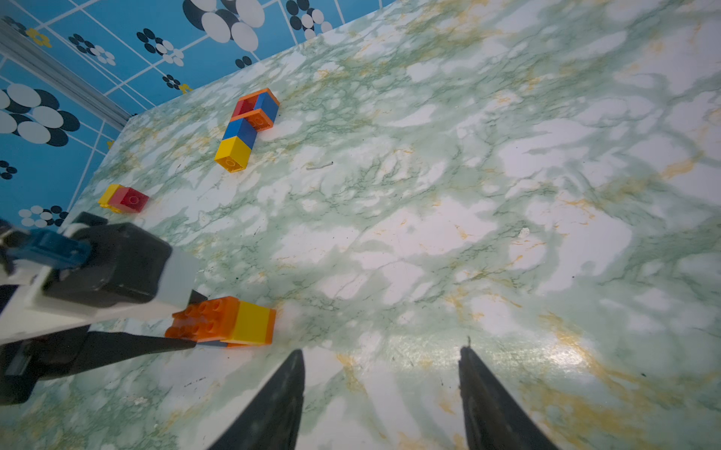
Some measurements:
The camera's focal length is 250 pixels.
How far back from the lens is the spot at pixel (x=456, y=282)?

approximately 22.5 centimeters

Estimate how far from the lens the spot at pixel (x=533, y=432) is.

approximately 6.2 centimeters

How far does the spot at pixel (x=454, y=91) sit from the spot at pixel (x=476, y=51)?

approximately 7.7 centimeters

